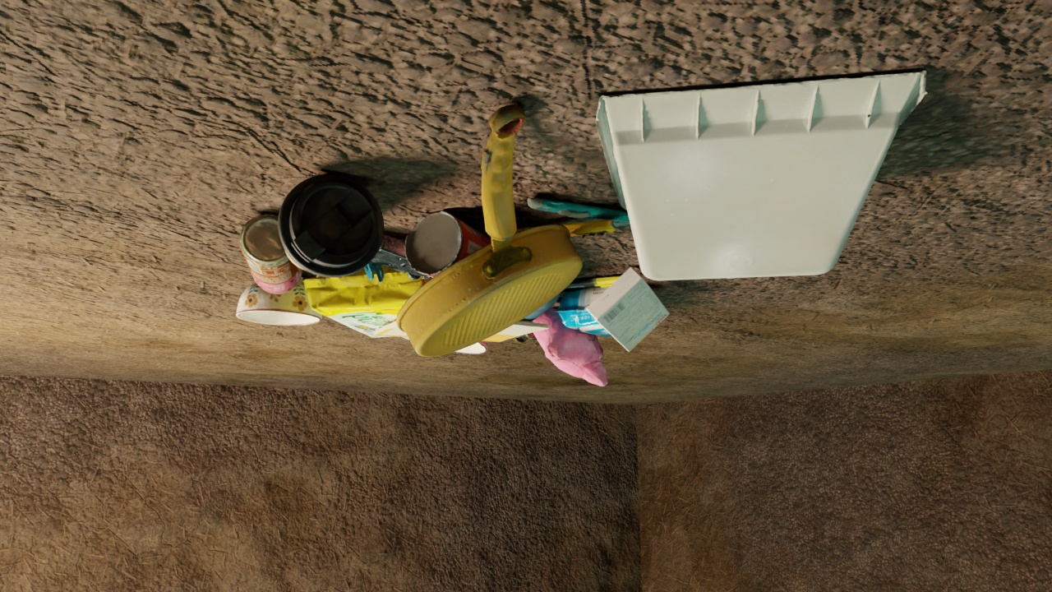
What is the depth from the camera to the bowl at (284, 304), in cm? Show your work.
Edges: (237, 318), (316, 312)
Actual span across the view ≈ 11.0 cm
Span in the image = √((316 - 237)² + (318 - 312)²) = 79 px
Focal length ≈ 750 px
Distance from the camera = focal length × actual span / span in the image = 750 × 11.0 / 79 = 104.4 cm
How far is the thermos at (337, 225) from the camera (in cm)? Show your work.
Edges: (278, 225), (383, 225)
Actual span across the view ≈ 10.0 cm
Span in the image = 383 - 278 = 105 px
Distance from the camera = focal length × actual span / span in the image = 750 × 10.0 / 105 = 71.4 cm
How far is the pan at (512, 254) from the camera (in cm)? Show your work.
Edges: (523, 113), (414, 350)
Actual span across the view ≈ 23.8 cm
Span in the image = √((523 - 414)² + (350 - 113)²) = 261 px
Distance from the camera = focal length × actual span / span in the image = 750 × 23.8 / 261 = 68.4 cm
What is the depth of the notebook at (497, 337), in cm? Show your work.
Edges: (376, 329), (541, 330)
Actual span across the view ≈ 23.3 cm
Span in the image = √((541 - 376)² + (330 - 329)²) = 165 px
Distance from the camera = focal length × actual span / span in the image = 750 × 23.3 / 165 = 105.9 cm
